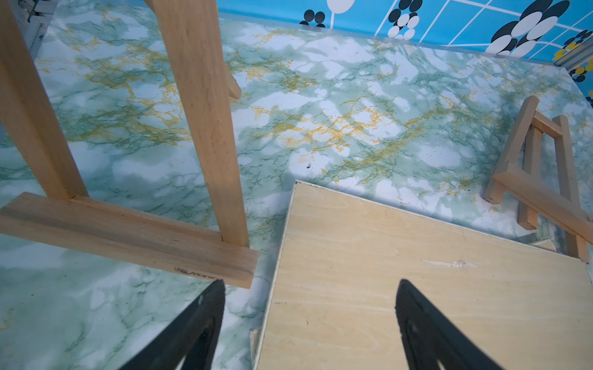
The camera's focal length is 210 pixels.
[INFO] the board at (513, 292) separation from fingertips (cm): 34
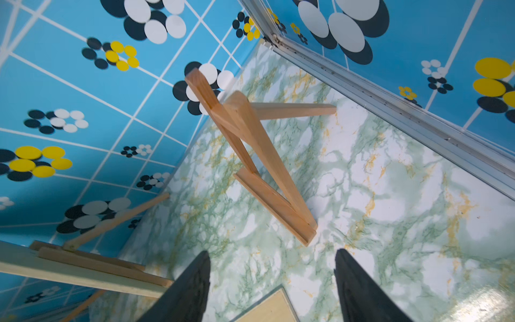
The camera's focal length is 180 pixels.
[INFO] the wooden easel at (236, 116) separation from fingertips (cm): 9
